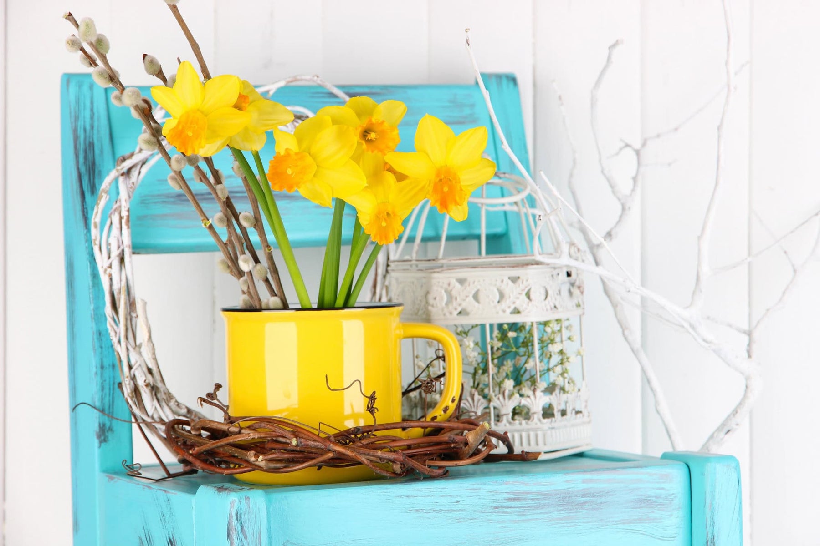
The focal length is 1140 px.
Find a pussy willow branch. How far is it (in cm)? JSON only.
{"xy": [164, 152], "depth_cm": 58.8}
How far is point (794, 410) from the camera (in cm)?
82.5
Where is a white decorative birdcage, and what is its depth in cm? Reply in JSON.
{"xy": [500, 315], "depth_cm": 65.6}
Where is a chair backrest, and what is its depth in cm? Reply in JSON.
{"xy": [186, 235], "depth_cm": 72.2}
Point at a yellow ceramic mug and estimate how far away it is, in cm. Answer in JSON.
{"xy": [335, 353], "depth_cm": 58.5}
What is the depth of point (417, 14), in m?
0.83
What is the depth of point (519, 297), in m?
0.66
